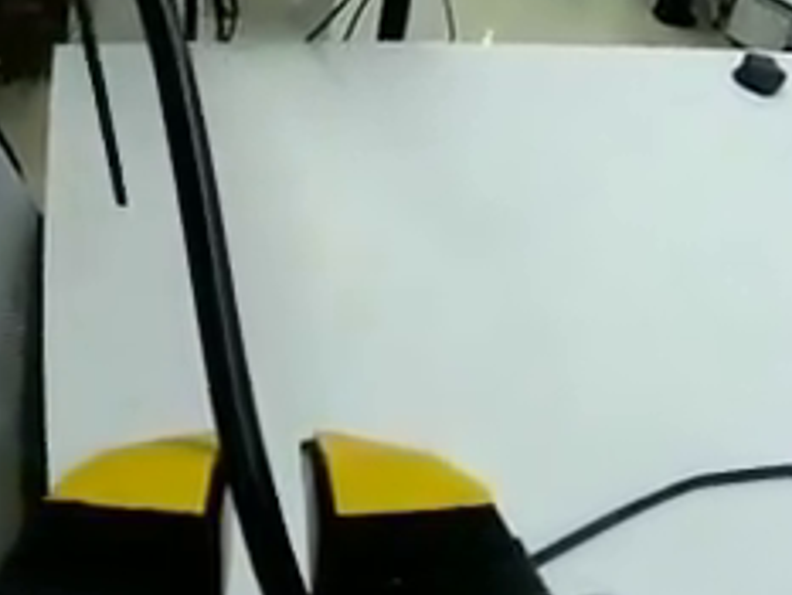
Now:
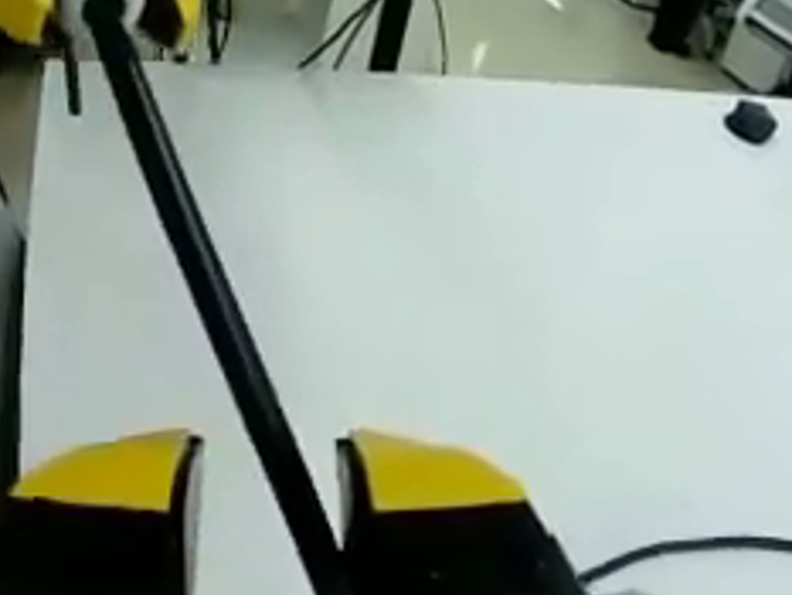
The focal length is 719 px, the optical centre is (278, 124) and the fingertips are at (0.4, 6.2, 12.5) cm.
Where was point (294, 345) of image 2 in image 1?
[313, 301]
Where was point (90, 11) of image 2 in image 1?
out of view
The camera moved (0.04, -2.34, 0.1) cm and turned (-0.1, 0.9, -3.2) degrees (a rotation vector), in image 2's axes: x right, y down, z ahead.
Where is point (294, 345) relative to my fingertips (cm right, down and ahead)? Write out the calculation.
Same point in image 1: (313, 301)
Lens distortion: small
With the camera's turn undone = (313, 301) rotated by (0.1, -0.9, 3.2) degrees = (292, 301)
Disparity in y = 301 - 345 = -44 px
Pixels from centre = 301 - 124 = 177 px
Depth = (focal length × move down - pixels from centre × move ahead) / disparity = (719 × (-2.34) - 177 × 0.1) / (-44) = (-1682.46 - 17.7) / (-44) = -1700.16 / (-44) = 38.6 cm
Right of the camera ≈ 0.9 cm
Down from the camera ≈ 12.3 cm
Offset = (right, down, depth) - fingertips = (0.9, 12.3, 38.6) - (0.4, 6.2, 12.5) = (0.5, 6.1, 26.1) cm
Between the fingers? no
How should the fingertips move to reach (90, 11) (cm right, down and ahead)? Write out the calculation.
Same point in image 1: out of view, so can't triangulate
Depth by eye ≈ 13.3 cm
Right of the camera = (x - centre x) × depth / focal length = (90 - 278) × 13.3 / 719 = -3.5 cm
Down from the camera = (y - centre y) × depth / focal length = (11 - 124) × 13.3 / 719 = -2.1 cm
Offset = (right, down, depth) - fingertips = (-3.5, -2.1, 13.3) - (0.4, 6.2, 12.5) = (-3.9, -8.3, 0.8) cm
Between the fingers? no
